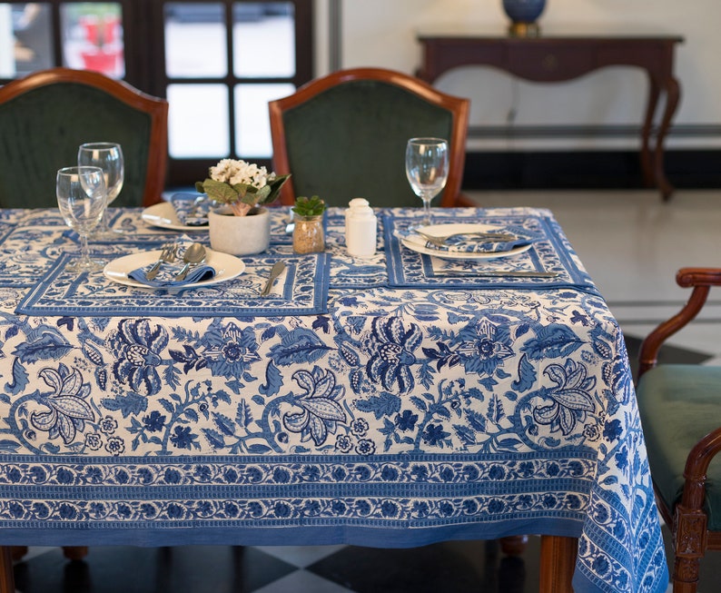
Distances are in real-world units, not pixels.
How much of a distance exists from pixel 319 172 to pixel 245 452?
115 centimetres

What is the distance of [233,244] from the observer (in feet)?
5.53

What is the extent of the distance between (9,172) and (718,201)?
364cm

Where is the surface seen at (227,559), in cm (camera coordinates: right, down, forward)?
(-26, 51, 199)

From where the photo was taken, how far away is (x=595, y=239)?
4289mm

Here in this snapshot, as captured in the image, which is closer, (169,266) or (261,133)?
(169,266)

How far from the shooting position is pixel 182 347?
139 centimetres

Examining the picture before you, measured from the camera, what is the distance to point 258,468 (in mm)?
1437

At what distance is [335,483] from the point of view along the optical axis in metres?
1.45

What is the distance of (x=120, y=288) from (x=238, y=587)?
69 centimetres

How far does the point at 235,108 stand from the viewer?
5051mm

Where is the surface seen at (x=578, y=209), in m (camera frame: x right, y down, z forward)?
(1.03, -0.41, 4.82)

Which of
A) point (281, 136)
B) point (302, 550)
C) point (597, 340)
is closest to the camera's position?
point (597, 340)

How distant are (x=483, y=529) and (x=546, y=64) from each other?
3572mm

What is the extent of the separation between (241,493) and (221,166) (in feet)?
1.75

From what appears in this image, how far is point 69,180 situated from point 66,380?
13.6 inches

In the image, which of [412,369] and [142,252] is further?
[142,252]

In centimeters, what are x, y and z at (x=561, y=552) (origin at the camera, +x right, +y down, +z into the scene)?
(30, 38, 151)

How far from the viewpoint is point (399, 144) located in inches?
97.2

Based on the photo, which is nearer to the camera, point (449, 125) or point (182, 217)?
point (182, 217)

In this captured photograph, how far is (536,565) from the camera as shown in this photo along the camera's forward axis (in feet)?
6.47

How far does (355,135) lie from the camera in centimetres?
247

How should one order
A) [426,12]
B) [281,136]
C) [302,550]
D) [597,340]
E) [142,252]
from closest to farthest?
[597,340] < [142,252] < [302,550] < [281,136] < [426,12]
